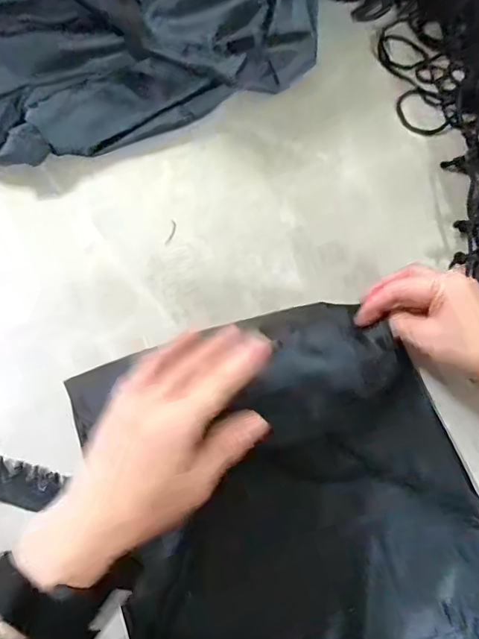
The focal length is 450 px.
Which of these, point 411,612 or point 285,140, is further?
point 285,140

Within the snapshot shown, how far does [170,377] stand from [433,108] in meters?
0.456

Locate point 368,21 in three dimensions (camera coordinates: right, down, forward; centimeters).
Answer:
(15.0, -34.5, 62.2)

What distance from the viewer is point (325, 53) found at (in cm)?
58.2

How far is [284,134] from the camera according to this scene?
521 millimetres

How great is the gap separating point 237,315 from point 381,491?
19.5 centimetres

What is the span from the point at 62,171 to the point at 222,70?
192mm

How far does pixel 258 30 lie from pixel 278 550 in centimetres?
48.6

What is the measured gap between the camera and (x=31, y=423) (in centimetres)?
35.7

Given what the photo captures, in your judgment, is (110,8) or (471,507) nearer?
(471,507)

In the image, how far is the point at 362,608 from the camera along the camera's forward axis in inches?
11.93

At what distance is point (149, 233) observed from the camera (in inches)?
17.88

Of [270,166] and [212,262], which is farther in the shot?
[270,166]

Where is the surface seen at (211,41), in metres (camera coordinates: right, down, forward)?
(-0.030, -0.260, 0.490)

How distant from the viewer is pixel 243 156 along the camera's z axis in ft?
1.641

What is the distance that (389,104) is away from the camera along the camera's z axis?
0.558 metres

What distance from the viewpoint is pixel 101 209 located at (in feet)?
1.530

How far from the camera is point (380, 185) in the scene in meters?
0.502

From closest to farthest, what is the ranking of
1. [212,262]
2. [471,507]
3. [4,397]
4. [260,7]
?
[471,507] → [4,397] → [212,262] → [260,7]

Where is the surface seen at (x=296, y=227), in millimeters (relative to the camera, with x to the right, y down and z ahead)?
(54, -84, 461)

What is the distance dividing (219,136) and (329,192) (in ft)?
0.428

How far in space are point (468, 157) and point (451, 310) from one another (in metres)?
0.250

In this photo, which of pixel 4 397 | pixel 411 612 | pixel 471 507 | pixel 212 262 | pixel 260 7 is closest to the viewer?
pixel 411 612
